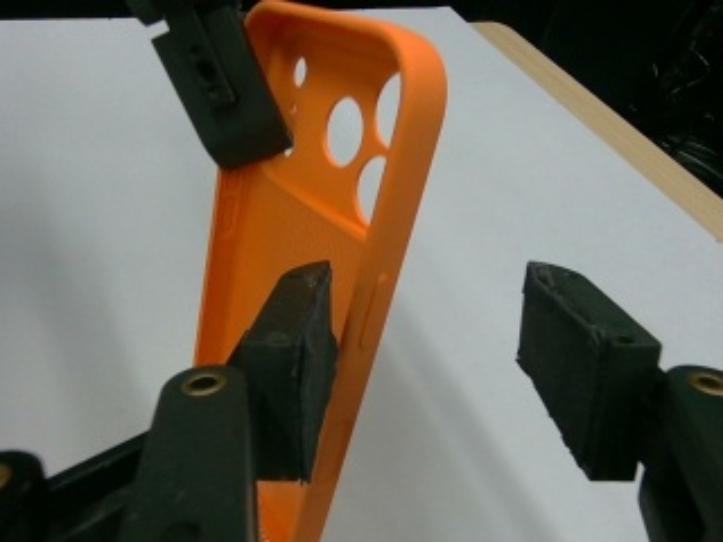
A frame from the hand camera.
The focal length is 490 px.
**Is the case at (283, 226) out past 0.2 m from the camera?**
no

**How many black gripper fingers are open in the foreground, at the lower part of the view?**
Two

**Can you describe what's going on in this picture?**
An orange phone case with round camera cutouts is held tilted by a dark gripper at the upper left. Another pair of black gripper fingers is open in the foreground, with one finger at the case. Behind them is a plain white surface with a light wooden edge, and the area beyond is dark.

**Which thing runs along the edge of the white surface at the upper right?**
A light wooden strip

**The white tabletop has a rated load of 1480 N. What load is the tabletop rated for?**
1480 N

